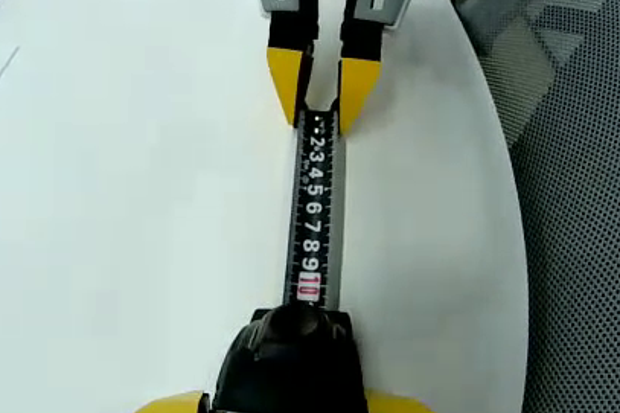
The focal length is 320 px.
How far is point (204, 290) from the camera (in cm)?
17.4
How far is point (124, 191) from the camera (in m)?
0.200
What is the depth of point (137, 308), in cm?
17.5
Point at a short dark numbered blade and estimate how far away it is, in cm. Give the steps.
Position in the image: (317, 201)
Opposite edges: (293, 205), (342, 208)
Apparent size = √((342 - 293)² + (208 - 205)²) = 49 px
Physical size ≈ 2.7 cm
Depth = focal length · physical size / apparent size = 320 · 2.7 / 49 = 17.6 cm
